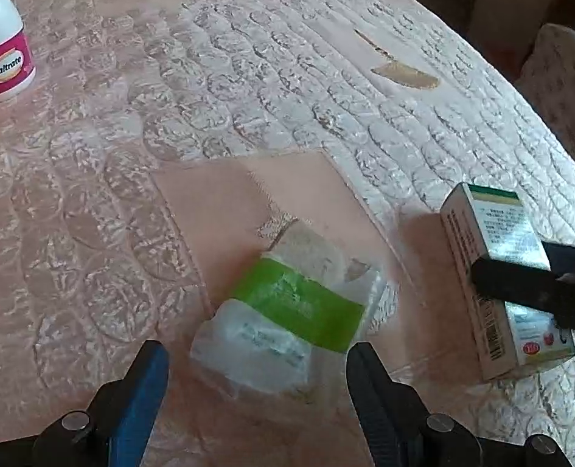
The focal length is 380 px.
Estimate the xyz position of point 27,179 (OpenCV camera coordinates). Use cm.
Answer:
(-14.3, -3.3, 17.1)

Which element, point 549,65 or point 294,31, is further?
point 549,65

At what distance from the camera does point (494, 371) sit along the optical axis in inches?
5.90

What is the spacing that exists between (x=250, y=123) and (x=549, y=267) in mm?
193

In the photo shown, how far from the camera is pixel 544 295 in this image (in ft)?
0.393

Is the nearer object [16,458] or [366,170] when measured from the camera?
[16,458]

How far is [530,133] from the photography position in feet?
1.018

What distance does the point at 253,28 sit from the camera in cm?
30.2

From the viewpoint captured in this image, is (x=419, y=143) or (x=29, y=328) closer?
(x=29, y=328)

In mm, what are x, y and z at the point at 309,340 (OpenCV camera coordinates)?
(8, 39, 134)

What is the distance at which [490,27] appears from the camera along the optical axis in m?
1.249

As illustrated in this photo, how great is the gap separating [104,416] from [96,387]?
0.209 feet

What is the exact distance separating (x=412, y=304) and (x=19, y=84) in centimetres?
29.3

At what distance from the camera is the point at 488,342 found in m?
0.157

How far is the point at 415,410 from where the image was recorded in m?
0.080

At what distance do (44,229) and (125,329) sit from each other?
7.0 cm

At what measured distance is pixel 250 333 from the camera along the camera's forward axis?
0.129 m

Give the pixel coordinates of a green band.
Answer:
(289, 317)

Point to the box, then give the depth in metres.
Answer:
(503, 237), 0.172 metres
